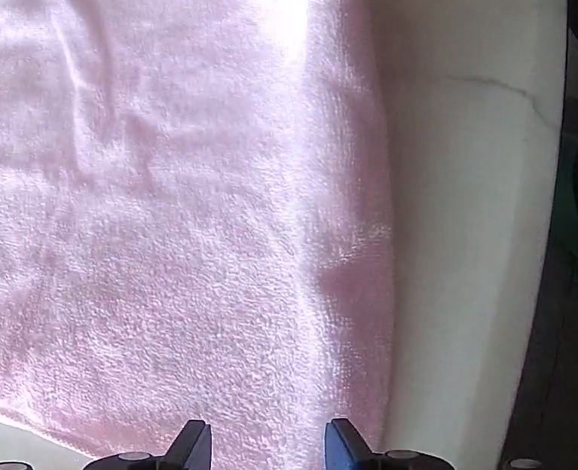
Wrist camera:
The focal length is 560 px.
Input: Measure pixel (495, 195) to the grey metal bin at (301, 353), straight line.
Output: can't see any grey metal bin
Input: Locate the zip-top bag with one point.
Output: not in the image
